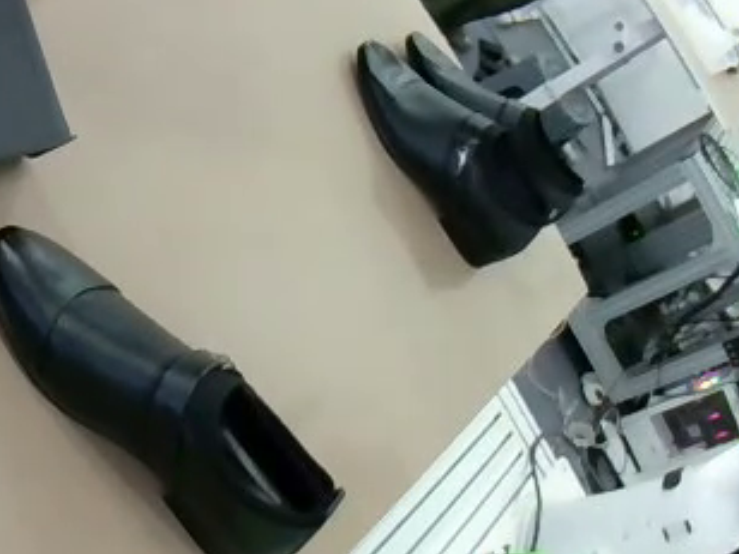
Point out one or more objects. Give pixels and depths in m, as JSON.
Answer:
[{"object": "lone shoe", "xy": [149, 392], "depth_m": 0.483}]

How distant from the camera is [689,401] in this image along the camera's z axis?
9.514ft

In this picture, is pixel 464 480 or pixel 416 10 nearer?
pixel 464 480

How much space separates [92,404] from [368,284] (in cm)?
34.7

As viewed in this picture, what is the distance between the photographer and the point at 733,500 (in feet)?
2.875

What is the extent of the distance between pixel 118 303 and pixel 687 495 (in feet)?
2.248

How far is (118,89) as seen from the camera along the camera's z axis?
66.3 cm

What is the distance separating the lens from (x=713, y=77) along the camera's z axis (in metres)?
2.435

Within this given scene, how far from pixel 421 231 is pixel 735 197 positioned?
7.324 ft

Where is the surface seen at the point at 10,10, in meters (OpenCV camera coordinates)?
(-0.221, -0.174, 0.505)

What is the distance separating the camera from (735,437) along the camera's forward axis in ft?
9.380

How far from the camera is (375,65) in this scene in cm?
90.9

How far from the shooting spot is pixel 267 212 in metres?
0.734

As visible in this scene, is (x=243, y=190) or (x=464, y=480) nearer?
(x=243, y=190)

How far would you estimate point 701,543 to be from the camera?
89.9 cm

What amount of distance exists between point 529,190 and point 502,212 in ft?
0.147

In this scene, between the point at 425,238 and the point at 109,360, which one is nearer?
the point at 109,360

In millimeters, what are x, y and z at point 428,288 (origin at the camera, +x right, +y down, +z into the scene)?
(58, 11, 861)
